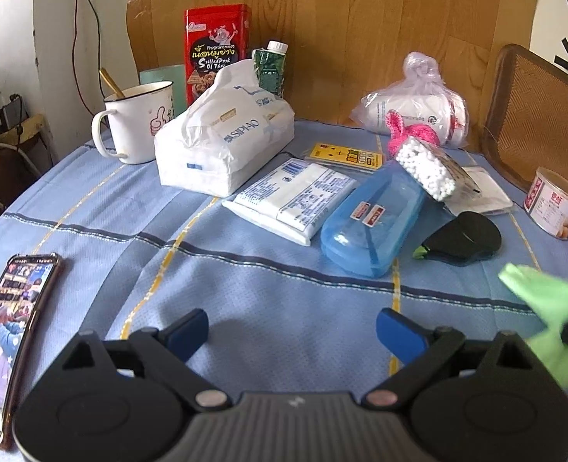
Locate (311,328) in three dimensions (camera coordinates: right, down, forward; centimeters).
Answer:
(1.5, 5.4, 15.4)

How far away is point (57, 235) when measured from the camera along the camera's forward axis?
0.21 m

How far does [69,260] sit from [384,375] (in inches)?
9.45

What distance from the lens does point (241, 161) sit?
0.24 meters

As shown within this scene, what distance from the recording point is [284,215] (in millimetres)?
209

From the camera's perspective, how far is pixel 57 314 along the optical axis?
0.487 feet

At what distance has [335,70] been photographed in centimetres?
43.8

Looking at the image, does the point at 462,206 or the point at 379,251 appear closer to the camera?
the point at 379,251

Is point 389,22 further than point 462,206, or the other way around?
point 389,22

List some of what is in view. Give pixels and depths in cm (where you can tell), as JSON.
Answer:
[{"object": "tied plastic bag", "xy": [417, 106], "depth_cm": 36.4}, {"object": "red tin", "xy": [217, 52], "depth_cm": 33.0}, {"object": "phone", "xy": [11, 327]}, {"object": "blue plastic case", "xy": [374, 223], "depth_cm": 17.7}, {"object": "flat wipes pack", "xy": [296, 199], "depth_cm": 22.6}, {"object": "white tissue pack", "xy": [224, 149], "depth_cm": 22.6}]

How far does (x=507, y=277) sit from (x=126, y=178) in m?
0.37

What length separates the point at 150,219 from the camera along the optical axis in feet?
0.73

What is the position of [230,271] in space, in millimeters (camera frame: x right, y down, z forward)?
(-35, 26, 182)

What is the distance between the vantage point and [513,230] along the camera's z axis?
0.749 ft

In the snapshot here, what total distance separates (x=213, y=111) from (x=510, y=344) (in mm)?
255

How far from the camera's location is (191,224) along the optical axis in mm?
216

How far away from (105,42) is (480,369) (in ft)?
2.34

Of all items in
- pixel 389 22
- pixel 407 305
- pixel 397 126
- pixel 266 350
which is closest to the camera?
pixel 266 350
